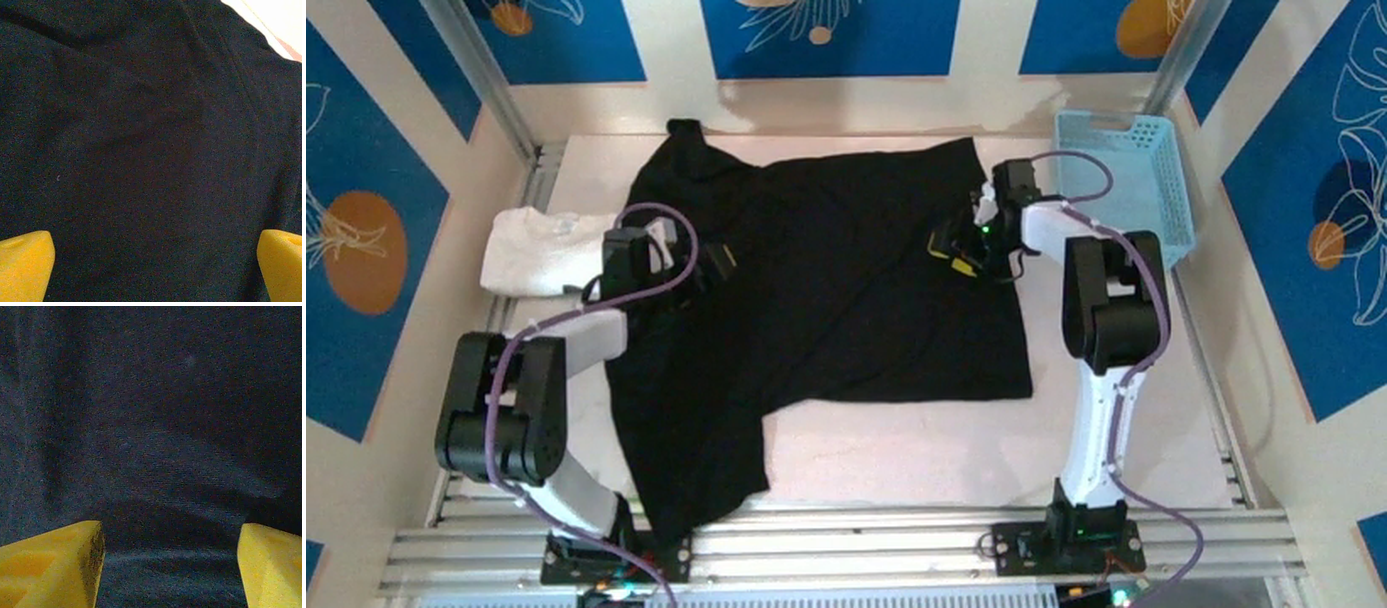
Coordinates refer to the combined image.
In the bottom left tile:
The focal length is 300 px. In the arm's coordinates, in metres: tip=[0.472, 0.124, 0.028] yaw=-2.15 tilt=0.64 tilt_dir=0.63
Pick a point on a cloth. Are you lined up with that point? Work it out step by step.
Cloth: pixel (178, 475)
Where the gripper would land if lowered straight down: (189, 522)
Gap right in the image ≈ -0.005 m
Gap up in the image ≈ 0.016 m
Image right, in the arm's axes = (cos(yaw), sin(yaw)) = (cos(-2.15), sin(-2.15)) = (-0.547, -0.837)
Image up, in the arm's axes = (-sin(yaw), cos(yaw)) = (0.837, -0.547)
Move = gap right * image right + gap up * image up = -0.005 * (-0.547, -0.837) + 0.016 * (0.837, -0.547) = (0.016, -0.005) m
Goal = tip + move = (0.472, 0.124) + (0.016, -0.005) = (0.488, 0.119) m
Distance to move = sqrt(0.016^2 + (-0.005)^2) = 0.017 m
Lined up (within 0.02 m)? 0.017 < 0.02, so yes
